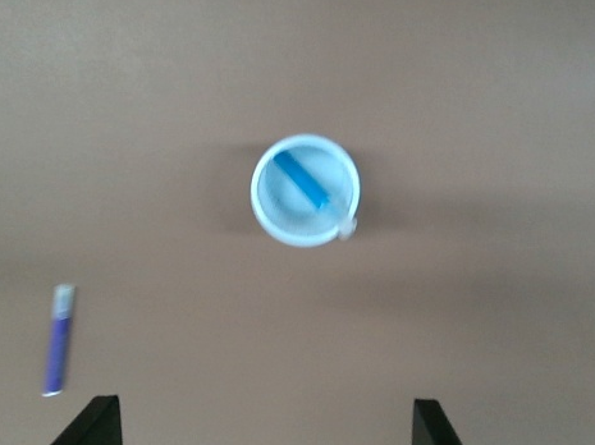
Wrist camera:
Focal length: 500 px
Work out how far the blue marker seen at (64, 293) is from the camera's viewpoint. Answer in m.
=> 0.531 metres
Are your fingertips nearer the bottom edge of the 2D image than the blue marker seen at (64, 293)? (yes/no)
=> Yes
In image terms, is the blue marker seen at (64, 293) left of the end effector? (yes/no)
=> Yes
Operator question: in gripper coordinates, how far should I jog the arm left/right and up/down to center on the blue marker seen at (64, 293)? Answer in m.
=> Left 0.245 metres; down 0.049 metres
